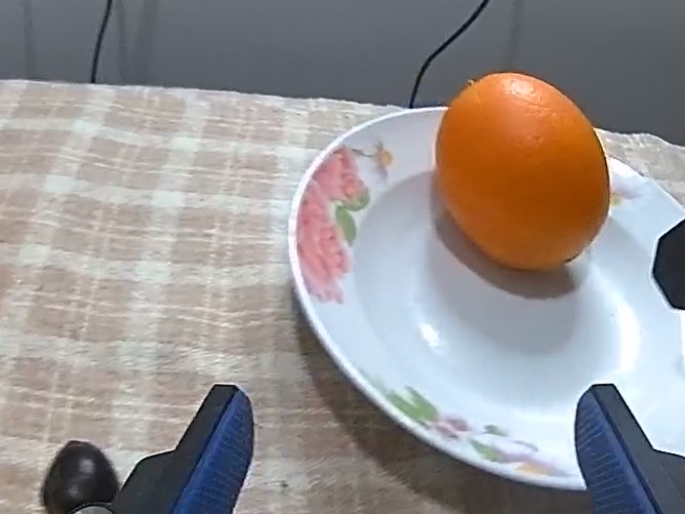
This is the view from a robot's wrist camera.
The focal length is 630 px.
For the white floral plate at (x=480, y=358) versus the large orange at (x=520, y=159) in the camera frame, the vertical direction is down.
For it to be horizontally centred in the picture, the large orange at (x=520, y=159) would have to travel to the left.
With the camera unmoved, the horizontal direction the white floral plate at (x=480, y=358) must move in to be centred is left.
